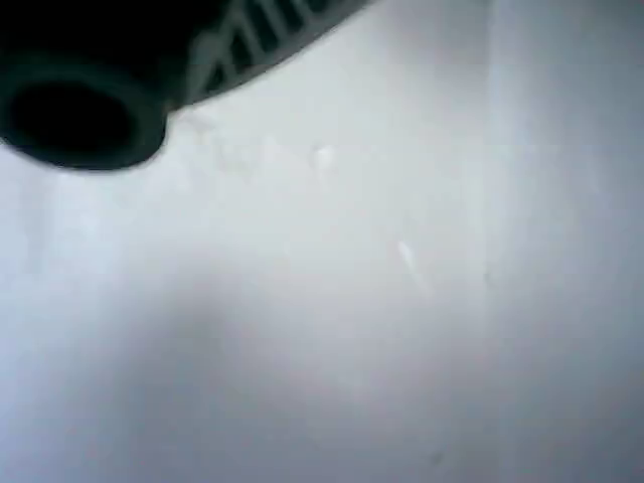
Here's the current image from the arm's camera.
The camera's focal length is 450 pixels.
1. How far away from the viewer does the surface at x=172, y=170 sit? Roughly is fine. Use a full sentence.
The surface at x=172, y=170 lies at roughly 0.18 m from the camera.
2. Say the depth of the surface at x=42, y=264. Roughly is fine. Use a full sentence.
The range from the camera to the surface at x=42, y=264 is 0.18 m.
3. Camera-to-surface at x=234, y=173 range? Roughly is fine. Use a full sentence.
Along the camera's viewing axis, the surface at x=234, y=173 is 0.18 m out.
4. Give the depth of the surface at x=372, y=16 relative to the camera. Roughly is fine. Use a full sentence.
In this image, the depth of the surface at x=372, y=16 is roughly 0.16 m.
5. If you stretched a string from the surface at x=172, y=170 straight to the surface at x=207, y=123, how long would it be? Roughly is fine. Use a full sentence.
As the crow flies, the surface at x=172, y=170 to the surface at x=207, y=123 is 0.02 m.
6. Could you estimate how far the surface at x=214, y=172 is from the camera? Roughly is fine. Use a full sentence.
Looking through the camera, the surface at x=214, y=172 is about 0.18 m away.
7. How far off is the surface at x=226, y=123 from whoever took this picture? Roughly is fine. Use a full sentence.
The camera sees the surface at x=226, y=123 at a depth of 0.17 m.
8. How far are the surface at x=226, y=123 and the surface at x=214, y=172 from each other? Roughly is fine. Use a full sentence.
The distance of the surface at x=226, y=123 from the surface at x=214, y=172 is about 0.02 m.
